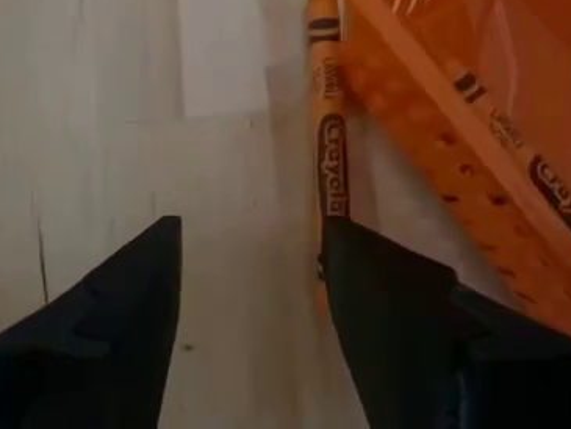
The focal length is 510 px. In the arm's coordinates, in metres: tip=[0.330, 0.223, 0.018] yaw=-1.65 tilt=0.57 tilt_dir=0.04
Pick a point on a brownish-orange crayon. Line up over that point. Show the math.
Brownish-orange crayon: pixel (332, 204)
Spot straight below the gripper: (262, 243)
Offset right in the image ≈ 0.017 m
Offset up in the image ≈ 0.009 m
Image right, in the arm's axes = (cos(yaw), sin(yaw)) = (cos(-1.65), sin(-1.65)) = (-0.079, -0.997)
Image up, in the arm's axes = (-sin(yaw), cos(yaw)) = (0.997, -0.079)
Move = offset right × image right + offset up × image up = 0.017 × (-0.079, -0.997) + 0.009 × (0.997, -0.079) = (0.008, -0.018) m
New position = tip + move = (0.330, 0.223) + (0.008, -0.018) = (0.338, 0.205) m
Distance to move = √(0.008² + (-0.018)²) = 0.01970 m
Lined up already (within 0.02 m)? 0.01970 < 0.02, so yes
